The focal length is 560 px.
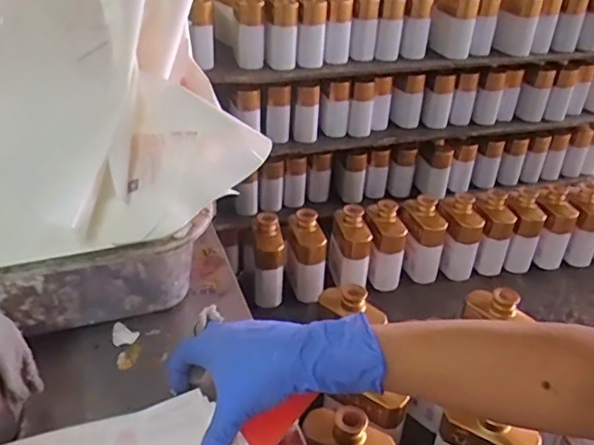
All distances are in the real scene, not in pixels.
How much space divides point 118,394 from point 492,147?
122.9cm

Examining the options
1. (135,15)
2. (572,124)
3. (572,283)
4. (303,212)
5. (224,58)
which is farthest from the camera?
(572,124)

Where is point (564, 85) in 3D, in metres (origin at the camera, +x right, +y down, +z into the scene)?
(0.672, -0.344, 1.440)

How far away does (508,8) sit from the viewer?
132.3 cm

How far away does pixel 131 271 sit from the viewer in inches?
19.08

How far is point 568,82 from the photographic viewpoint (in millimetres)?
1437

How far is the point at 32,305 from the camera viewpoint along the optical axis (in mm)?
475

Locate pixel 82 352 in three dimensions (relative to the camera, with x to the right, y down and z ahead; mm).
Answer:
(-194, 117, 503)

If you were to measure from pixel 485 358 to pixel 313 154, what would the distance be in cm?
100.0

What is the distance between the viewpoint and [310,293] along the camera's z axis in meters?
1.034

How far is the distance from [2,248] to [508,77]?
124.4 centimetres

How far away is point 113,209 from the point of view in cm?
51.9

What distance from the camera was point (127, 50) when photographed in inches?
22.23

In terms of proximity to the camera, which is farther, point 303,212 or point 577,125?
point 577,125

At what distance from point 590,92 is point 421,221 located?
73.1cm

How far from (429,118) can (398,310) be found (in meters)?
0.571

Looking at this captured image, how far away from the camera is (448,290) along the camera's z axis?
112.1 centimetres

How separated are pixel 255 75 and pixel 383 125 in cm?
34.3

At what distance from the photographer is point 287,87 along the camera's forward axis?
1.226 m

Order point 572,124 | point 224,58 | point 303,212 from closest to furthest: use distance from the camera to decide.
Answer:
point 303,212 → point 224,58 → point 572,124

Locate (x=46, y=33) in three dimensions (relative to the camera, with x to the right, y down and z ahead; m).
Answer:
(-0.269, -0.204, 0.598)

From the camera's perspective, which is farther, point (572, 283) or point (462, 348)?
point (572, 283)

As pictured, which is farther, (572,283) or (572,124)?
(572,124)
